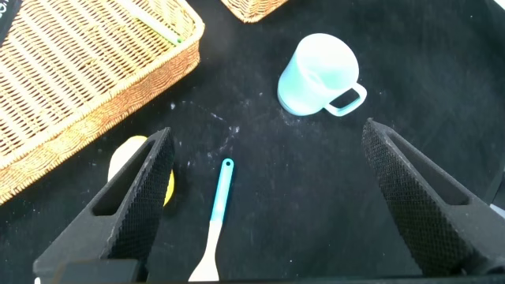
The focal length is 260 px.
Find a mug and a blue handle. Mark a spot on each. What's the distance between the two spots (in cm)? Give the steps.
Mug: at (321, 71), depth ≈ 34.5 cm
Blue handle: at (226, 166), depth ≈ 31.5 cm
Offset across the image ≈ 17.8 cm
Depth offset = 34.5 - 31.5 = 3.0 cm
Total distance = sqrt(offset across the image^2 + depth offset^2) = sqrt(17.8^2 + 3.0^2) = 18.1 cm
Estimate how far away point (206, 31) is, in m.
0.383
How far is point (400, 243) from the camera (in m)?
0.357
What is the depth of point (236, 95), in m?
0.365
